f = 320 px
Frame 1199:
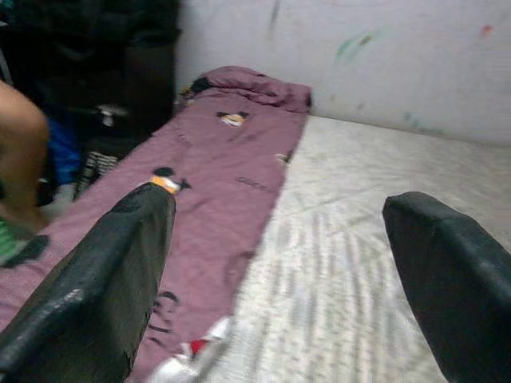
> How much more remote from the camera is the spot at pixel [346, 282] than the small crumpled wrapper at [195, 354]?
Around 17.5 centimetres.
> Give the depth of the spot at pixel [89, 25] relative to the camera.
Around 92.6 centimetres.
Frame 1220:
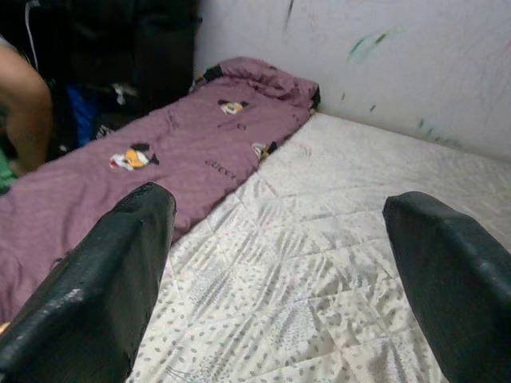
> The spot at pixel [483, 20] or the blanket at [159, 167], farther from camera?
The spot at pixel [483, 20].
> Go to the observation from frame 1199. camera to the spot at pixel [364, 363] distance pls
Around 46.4 centimetres.
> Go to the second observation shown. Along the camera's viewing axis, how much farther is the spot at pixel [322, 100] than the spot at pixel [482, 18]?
Around 30.4 centimetres.
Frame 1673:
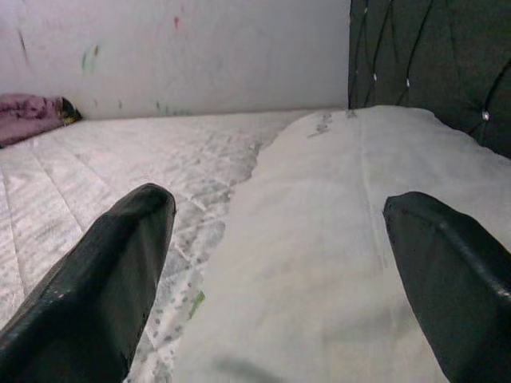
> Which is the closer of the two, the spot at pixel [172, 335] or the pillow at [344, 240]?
The pillow at [344, 240].
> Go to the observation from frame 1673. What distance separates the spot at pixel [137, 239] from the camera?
Around 7.2 centimetres.
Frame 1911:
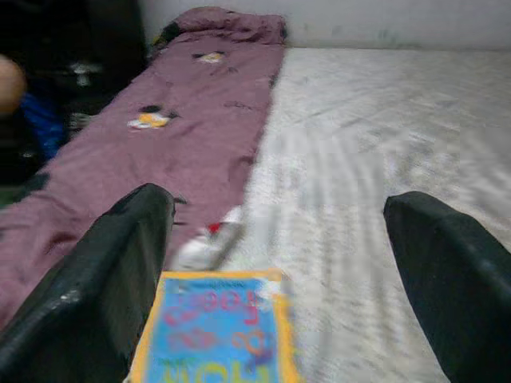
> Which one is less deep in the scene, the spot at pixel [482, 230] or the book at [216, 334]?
The spot at pixel [482, 230].
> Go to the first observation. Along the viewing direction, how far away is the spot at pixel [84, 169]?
Around 113.8 centimetres.
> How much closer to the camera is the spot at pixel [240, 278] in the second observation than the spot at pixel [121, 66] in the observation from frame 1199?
47.5 centimetres.
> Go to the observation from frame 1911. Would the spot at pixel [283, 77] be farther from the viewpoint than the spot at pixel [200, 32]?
No.
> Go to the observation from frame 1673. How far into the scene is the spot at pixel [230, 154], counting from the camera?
Around 89.7 centimetres.
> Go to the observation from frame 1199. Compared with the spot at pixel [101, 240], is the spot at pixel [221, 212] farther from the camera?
Yes.
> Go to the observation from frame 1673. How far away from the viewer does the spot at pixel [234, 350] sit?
Around 18.9 centimetres.
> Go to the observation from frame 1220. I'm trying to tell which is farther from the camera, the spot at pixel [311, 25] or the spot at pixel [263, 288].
The spot at pixel [311, 25].
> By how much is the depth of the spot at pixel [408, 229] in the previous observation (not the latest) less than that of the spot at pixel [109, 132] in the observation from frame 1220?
112.8 centimetres.
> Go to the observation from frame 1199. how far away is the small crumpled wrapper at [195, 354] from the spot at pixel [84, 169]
Around 93.2 centimetres.
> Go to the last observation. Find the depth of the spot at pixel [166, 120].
Around 76.9 centimetres.
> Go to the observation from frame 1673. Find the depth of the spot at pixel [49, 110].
Around 146.2 centimetres.
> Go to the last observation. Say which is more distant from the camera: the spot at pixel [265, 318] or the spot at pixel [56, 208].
The spot at pixel [56, 208].
